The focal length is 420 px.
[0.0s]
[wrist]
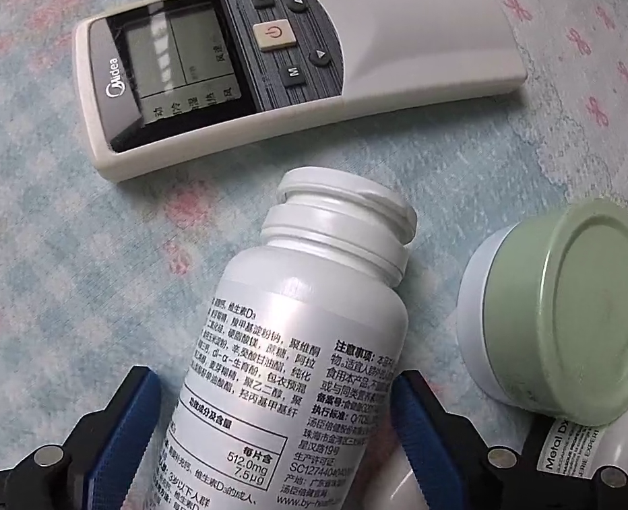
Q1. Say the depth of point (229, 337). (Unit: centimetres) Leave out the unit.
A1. 8.5

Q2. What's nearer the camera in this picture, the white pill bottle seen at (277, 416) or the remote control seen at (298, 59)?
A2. white pill bottle

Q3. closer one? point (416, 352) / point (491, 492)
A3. point (491, 492)

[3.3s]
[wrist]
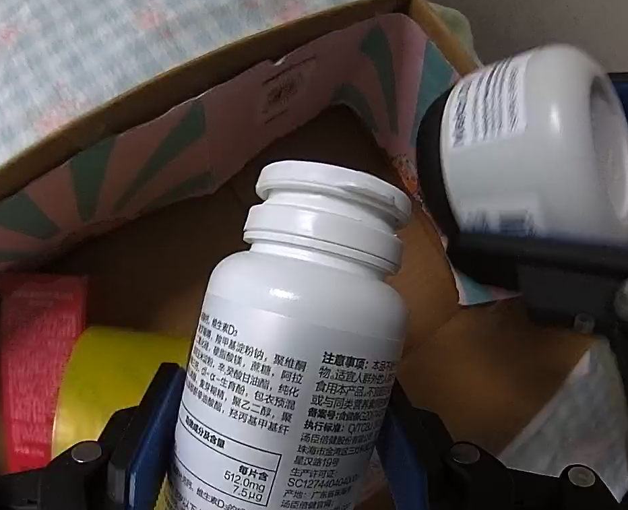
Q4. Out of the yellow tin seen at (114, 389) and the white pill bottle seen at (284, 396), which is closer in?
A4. white pill bottle

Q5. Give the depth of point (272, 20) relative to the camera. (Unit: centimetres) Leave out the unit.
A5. 23.1

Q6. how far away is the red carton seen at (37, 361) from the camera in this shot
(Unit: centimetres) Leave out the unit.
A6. 14.2

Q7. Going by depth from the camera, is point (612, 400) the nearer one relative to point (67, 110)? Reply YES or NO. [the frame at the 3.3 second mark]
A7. NO.

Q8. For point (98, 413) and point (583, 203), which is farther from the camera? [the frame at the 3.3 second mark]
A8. point (98, 413)

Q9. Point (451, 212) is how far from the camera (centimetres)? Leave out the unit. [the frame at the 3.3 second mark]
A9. 9.7

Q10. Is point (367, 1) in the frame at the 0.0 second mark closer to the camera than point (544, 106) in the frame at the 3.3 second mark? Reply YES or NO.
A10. NO.

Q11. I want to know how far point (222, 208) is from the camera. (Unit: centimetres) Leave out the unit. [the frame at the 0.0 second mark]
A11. 12.2

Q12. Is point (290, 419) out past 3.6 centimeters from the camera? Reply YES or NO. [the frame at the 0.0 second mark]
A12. YES.

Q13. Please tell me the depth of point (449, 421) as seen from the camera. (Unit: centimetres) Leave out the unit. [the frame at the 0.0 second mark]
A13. 8.8

